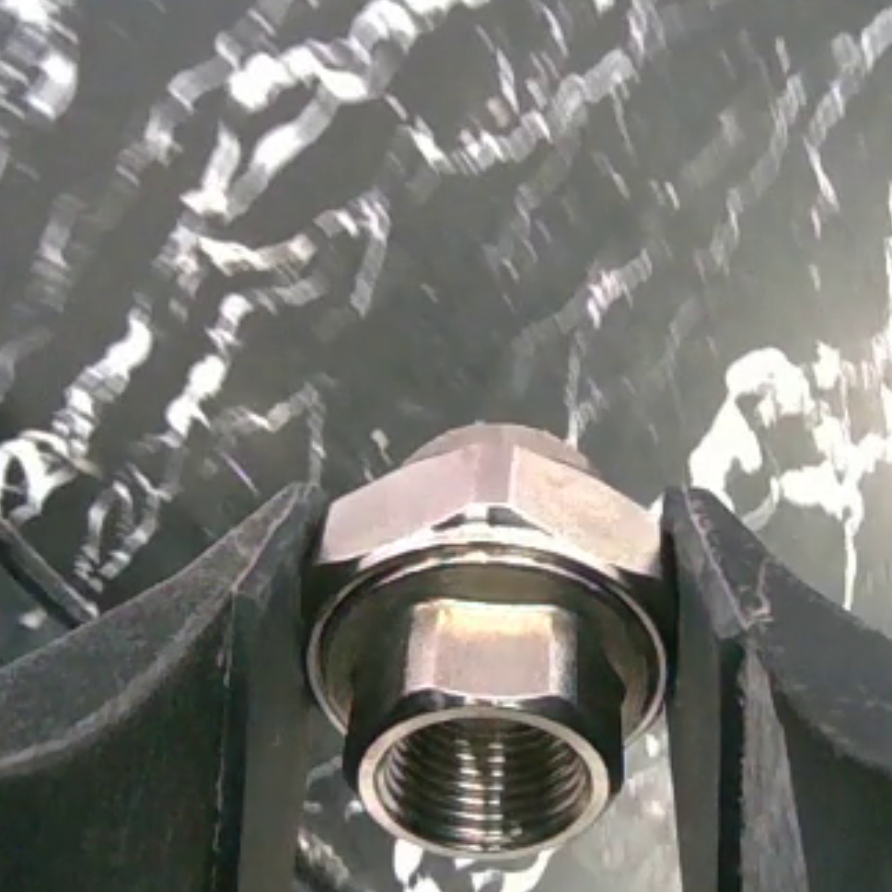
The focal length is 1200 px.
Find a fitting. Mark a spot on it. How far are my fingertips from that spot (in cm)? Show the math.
Where the fingertips would meet: at (493, 513), depth: about 14.9 cm
Fitting: at (484, 586), depth: about 11.7 cm
Ahead = object depth - fingertip depth = 11.7 - 14.9 = -3.2 cm
Right of the fingertips: about 0.1 cm
Down from the fingertips: about 0.3 cm
Straight-line distance = sqrt(ahead^2 + right^2 + down^2) = sqrt((-3.2)^2 + 0.1^2 + 0.3^2) = 3.2 cm
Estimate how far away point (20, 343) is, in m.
0.445
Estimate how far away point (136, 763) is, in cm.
4.1
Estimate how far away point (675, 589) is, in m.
0.124
